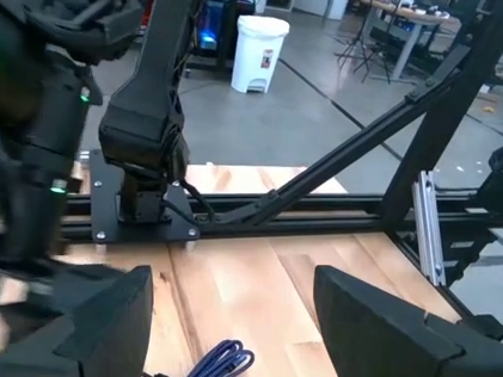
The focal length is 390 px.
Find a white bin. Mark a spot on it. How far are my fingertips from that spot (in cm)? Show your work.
Where the fingertips would meet: at (237, 285), depth: about 11.0 cm
White bin: at (263, 30), depth: about 325.8 cm
Forward = object depth - fingertip depth = 325.8 - 11.0 = 314.8 cm
Right of the fingertips: about 51.2 cm
Down from the fingertips: about -161.2 cm
Distance = sqrt(forward^2 + right^2 + down^2) = sqrt(314.8^2 + 51.2^2 + (-161.2)^2) = 357.4 cm
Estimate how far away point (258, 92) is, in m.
3.56
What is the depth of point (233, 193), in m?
0.56
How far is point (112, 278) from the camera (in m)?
0.19
